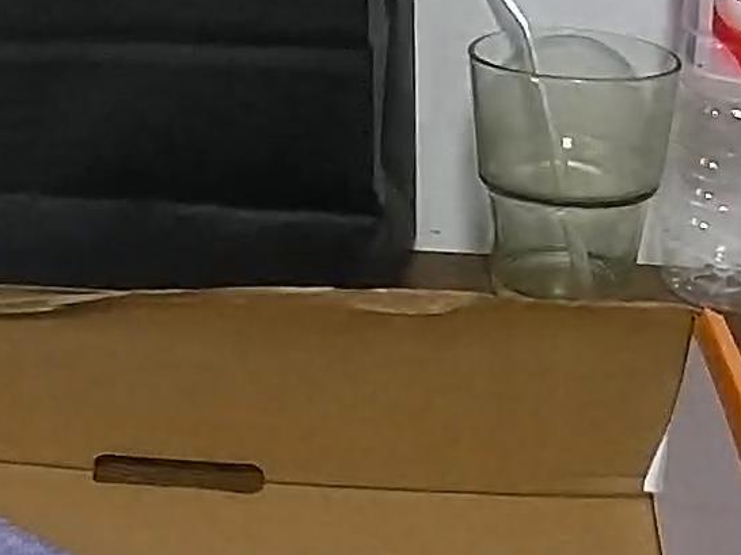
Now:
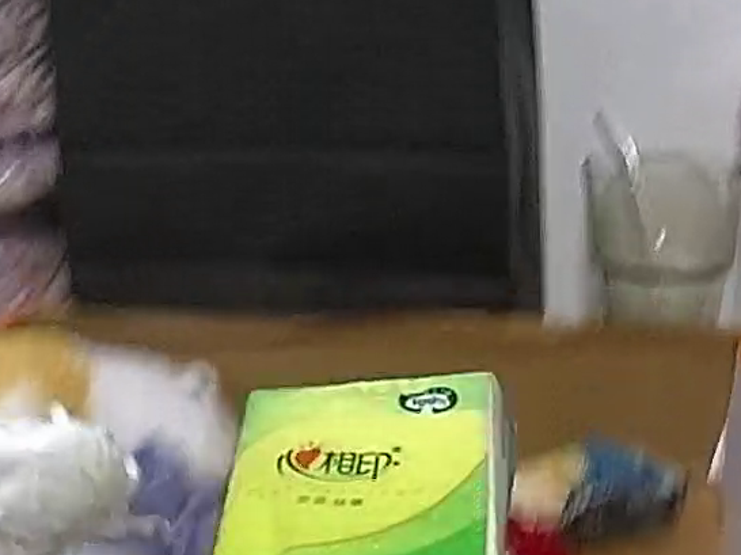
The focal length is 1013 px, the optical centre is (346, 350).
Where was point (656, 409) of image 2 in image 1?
[576, 407]
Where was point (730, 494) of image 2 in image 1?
[680, 534]
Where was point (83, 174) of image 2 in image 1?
out of view
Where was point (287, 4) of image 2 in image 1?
out of view
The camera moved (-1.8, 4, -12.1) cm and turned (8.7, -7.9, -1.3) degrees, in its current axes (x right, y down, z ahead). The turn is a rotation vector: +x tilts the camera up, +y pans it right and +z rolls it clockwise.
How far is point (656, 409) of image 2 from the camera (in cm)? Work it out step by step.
Same point in image 1: (576, 407)
Lens distortion: too large to triangulate
Depth ≈ 40.5 cm
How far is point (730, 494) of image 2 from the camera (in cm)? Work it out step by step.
Same point in image 1: (680, 534)
Lens distortion: too large to triangulate
Depth ≈ 37.1 cm
